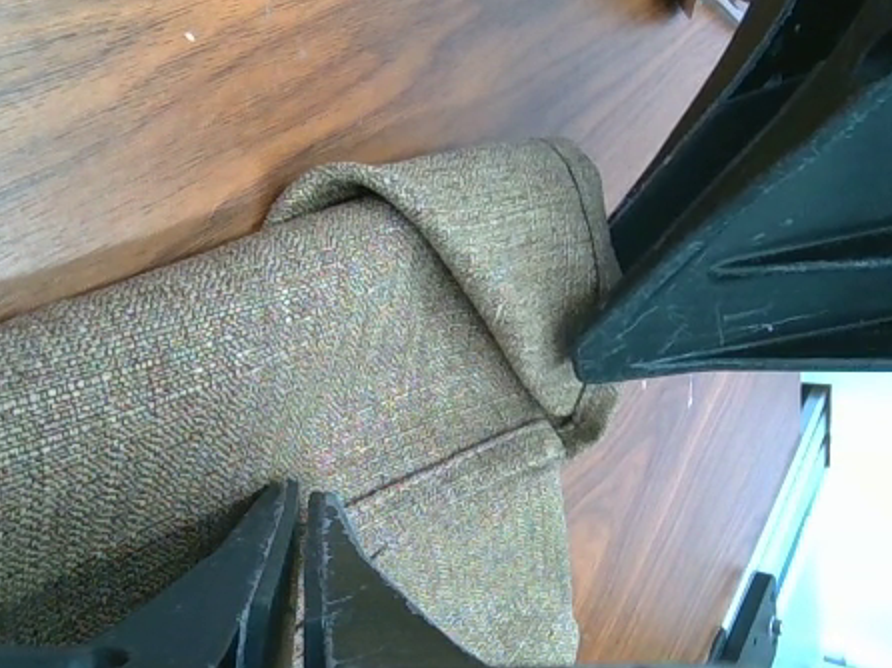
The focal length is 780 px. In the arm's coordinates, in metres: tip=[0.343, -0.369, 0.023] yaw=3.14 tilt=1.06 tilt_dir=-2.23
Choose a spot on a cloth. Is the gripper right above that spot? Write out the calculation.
Cloth: at (5, 483)
Spot straight below the gripper: (264, 498)
Gap right in the image ≈ -0.056 m
Gap up in the image ≈ 0.013 m
Image right, in the arm's axes = (cos(yaw), sin(yaw)) = (cos(3.14), sin(3.14)) = (-1.000, 0.002)
Image up, in the arm's axes = (-sin(yaw), cos(yaw)) = (-0.002, -1.000)
Move = gap right * image right + gap up * image up = -0.056 * (-1.000, 0.002) + 0.013 * (-0.002, -1.000) = (0.056, -0.013) m
Target = tip + move = (0.343, -0.369) + (0.056, -0.013) = (0.399, -0.382) m
Distance to move = sqrt(0.056^2 + (-0.013)^2) = 0.057 m
Lined up (within 0.02 m)? 0.057 >= 0.02, so no
